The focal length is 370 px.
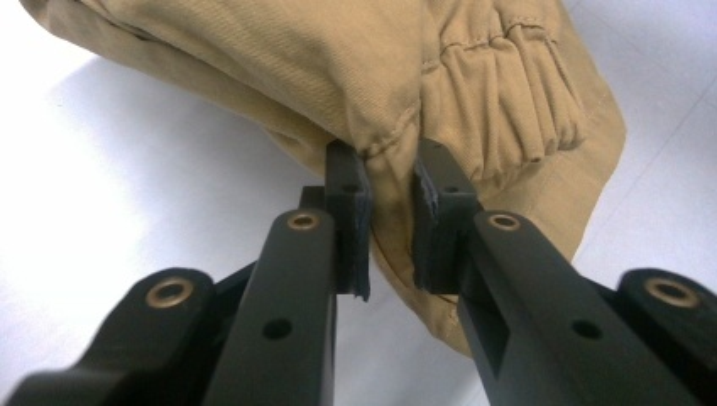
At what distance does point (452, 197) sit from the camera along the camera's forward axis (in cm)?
7.6

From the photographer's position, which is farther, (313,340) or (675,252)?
(675,252)

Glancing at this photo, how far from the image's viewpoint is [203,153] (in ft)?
0.571

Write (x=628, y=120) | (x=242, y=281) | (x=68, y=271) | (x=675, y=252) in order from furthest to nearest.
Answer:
1. (x=628, y=120)
2. (x=675, y=252)
3. (x=68, y=271)
4. (x=242, y=281)

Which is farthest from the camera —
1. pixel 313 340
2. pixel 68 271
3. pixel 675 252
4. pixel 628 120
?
pixel 628 120

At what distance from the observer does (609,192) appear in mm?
186

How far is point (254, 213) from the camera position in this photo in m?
0.166

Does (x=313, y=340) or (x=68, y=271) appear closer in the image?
(x=313, y=340)

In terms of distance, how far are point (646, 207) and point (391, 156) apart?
0.166m

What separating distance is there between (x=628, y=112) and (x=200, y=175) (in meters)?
0.230

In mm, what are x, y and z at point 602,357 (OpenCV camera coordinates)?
(31, 19, 45)

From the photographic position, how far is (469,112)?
116mm

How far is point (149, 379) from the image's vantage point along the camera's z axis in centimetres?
4.5

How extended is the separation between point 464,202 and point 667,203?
17.6cm

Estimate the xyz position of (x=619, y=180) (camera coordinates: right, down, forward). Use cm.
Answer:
(13.7, -1.2, 18.8)

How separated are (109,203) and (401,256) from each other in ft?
0.452

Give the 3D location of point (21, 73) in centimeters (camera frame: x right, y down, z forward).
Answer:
(-16.3, -6.3, 17.7)

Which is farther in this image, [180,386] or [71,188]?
[71,188]

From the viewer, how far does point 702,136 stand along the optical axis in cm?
20.3

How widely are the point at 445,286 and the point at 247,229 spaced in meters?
0.106

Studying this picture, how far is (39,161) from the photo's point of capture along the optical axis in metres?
0.164

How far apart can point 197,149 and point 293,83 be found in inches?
4.14

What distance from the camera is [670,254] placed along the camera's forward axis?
17.8 cm
